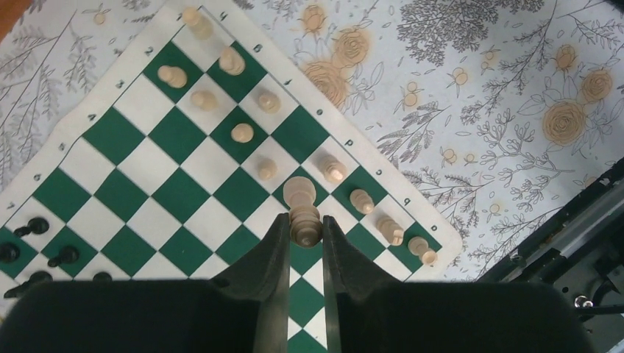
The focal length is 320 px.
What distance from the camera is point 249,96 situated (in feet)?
0.873

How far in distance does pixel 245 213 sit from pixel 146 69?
0.477ft

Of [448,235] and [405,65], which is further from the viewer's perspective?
[448,235]

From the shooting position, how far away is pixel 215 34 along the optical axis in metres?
0.257

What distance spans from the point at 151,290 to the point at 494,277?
36.2cm

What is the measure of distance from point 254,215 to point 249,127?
0.256 feet

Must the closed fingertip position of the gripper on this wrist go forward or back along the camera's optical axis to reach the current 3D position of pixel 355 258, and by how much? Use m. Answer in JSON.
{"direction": "back", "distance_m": 0.059}

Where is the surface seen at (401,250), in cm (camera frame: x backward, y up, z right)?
(-29.4, -6.5, 8.2)

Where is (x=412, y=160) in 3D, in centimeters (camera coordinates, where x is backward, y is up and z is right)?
(-28.2, 1.7, 8.8)

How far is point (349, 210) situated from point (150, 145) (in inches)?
7.17

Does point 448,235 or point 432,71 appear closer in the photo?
point 432,71

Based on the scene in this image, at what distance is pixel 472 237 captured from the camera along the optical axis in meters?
0.296

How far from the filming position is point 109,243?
28.2 cm

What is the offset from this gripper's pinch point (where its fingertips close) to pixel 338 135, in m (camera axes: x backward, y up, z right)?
(-0.125, 0.057, 0.024)

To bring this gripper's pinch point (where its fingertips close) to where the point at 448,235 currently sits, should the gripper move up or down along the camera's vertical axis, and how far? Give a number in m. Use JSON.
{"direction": "down", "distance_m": 0.033}

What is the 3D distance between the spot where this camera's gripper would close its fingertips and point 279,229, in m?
0.034

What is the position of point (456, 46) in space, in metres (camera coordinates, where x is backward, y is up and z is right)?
(-0.267, 0.113, 0.121)

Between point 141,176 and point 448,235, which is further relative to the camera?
point 448,235

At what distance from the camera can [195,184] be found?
0.276 meters

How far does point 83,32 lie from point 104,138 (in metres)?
0.086

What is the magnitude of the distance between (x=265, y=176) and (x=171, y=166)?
0.082 meters

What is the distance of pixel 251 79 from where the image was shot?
0.264 m

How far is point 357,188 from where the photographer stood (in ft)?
0.927

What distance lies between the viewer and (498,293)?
0.033 m

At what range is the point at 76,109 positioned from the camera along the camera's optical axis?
261mm
